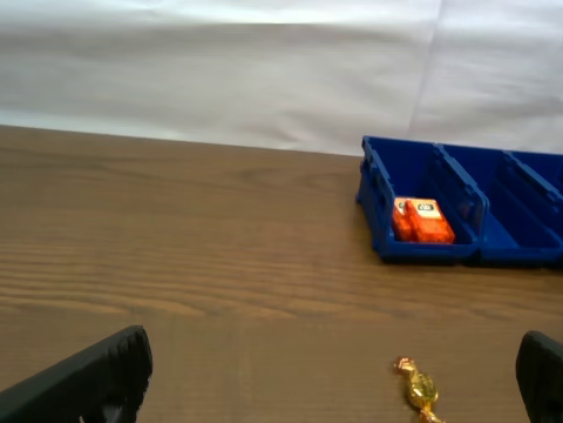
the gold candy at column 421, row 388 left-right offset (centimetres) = right: 6
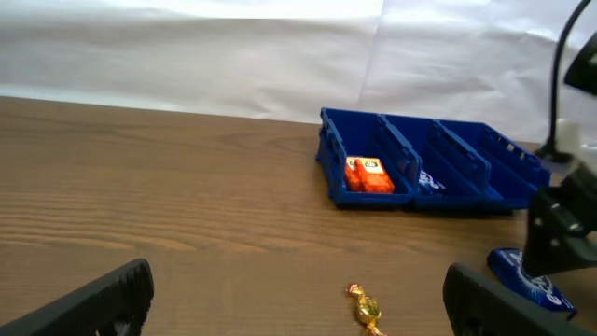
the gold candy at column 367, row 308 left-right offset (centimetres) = right: 6
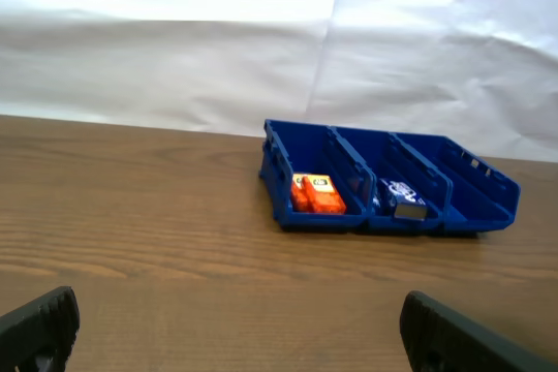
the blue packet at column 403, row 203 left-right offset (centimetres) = right: 18
